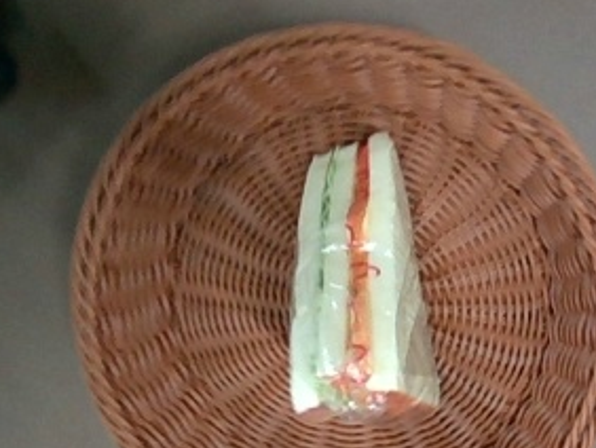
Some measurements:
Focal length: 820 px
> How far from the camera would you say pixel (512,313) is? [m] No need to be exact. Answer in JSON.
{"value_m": 0.44}
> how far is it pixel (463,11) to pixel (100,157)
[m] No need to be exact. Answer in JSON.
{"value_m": 0.22}
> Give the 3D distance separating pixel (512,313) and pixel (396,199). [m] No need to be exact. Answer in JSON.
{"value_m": 0.10}
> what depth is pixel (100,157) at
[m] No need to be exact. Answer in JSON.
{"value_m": 0.50}
